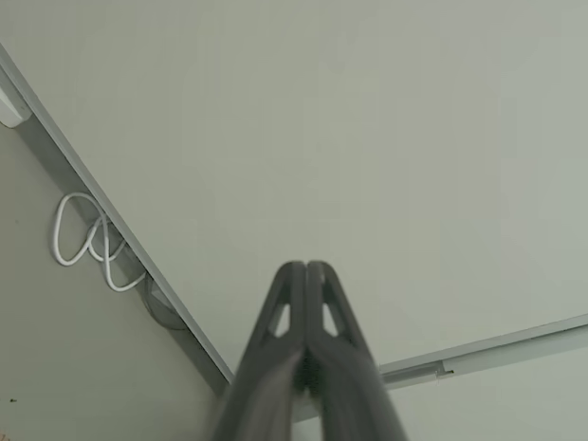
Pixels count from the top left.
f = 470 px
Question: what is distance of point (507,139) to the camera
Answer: About 66.2 centimeters.

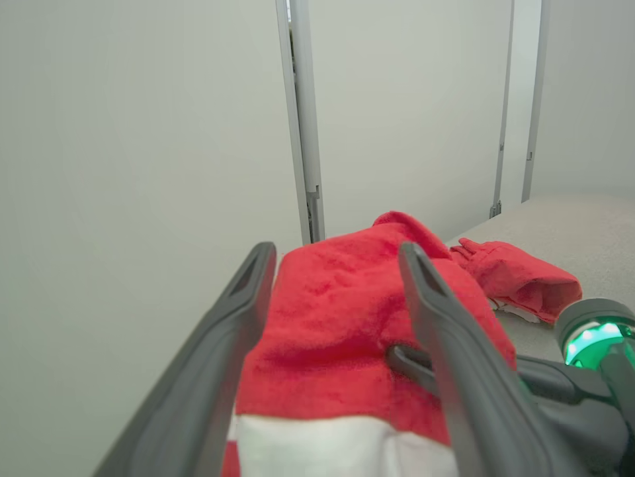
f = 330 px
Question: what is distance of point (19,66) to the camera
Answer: About 42.6 centimeters.

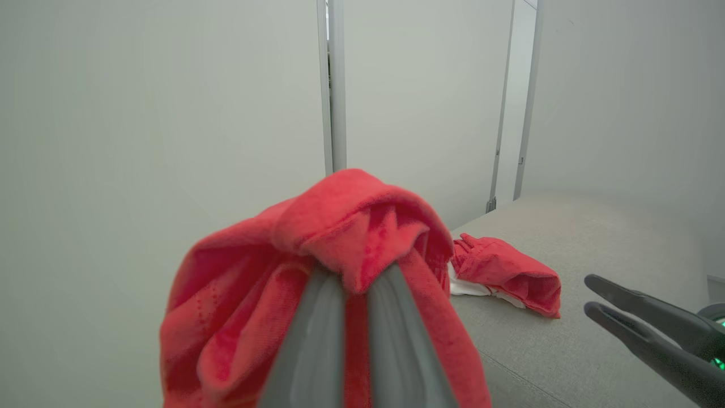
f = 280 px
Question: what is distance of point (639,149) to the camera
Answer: About 93.4 centimeters.

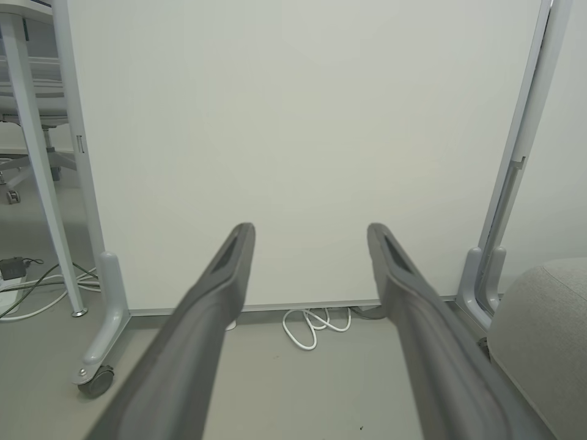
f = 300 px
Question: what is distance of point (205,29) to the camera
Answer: About 56.5 centimeters.

